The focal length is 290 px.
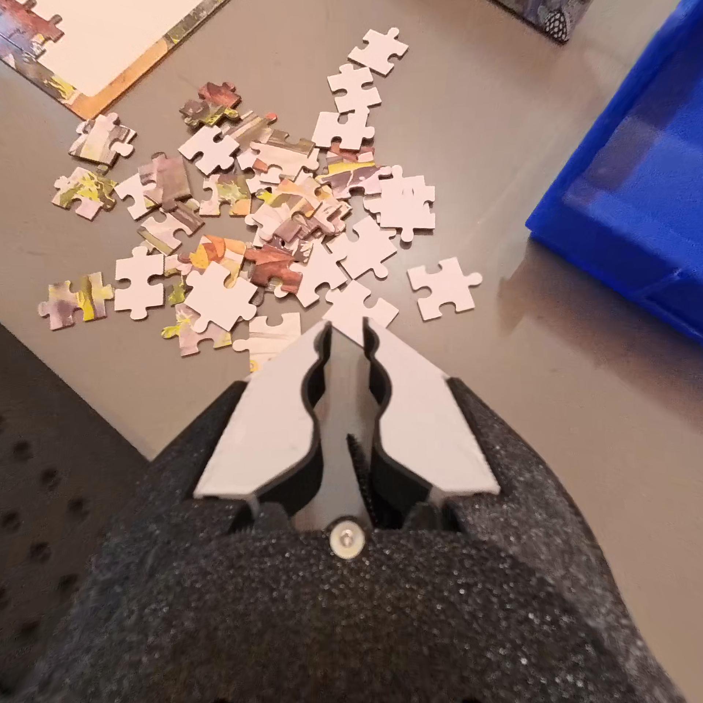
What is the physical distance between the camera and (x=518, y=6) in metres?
0.217

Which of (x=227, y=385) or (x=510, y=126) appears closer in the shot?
(x=227, y=385)

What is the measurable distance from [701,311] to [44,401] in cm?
32.7

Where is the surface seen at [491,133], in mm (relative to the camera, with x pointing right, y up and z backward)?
(95, 149, -201)

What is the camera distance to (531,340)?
0.170m

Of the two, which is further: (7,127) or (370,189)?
(7,127)

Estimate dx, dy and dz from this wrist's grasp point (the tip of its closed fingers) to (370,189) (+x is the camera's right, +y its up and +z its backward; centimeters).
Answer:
(1.3, 9.0, -4.0)

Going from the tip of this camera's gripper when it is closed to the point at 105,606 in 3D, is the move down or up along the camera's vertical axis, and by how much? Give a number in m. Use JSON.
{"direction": "down", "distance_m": 0.056}

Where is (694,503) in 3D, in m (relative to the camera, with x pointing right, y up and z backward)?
(0.174, -0.077, -0.149)

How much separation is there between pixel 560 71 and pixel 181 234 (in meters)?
0.288

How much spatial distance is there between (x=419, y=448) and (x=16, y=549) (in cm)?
19.8

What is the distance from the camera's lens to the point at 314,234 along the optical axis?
7.40 inches

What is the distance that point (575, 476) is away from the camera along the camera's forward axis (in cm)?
15.4

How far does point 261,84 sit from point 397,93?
0.100 m

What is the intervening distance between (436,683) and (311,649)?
1.7 cm

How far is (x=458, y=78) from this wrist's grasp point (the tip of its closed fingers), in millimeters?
206

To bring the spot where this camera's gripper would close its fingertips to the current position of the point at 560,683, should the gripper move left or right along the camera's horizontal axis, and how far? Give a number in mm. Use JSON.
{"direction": "right", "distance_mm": 27}

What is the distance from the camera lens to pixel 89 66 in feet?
0.745

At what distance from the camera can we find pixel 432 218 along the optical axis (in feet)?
0.611

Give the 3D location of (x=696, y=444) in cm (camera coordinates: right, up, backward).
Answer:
(18.1, -4.9, -15.5)

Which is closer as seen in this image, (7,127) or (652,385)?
(652,385)

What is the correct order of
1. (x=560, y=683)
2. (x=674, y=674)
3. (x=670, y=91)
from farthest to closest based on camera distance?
1. (x=670, y=91)
2. (x=674, y=674)
3. (x=560, y=683)

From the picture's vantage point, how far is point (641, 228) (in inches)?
5.04

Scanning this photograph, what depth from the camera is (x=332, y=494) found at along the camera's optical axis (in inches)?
6.17

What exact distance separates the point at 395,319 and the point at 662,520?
169 millimetres

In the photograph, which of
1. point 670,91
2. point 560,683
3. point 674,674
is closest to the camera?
point 560,683

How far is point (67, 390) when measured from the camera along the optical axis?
16.9 cm
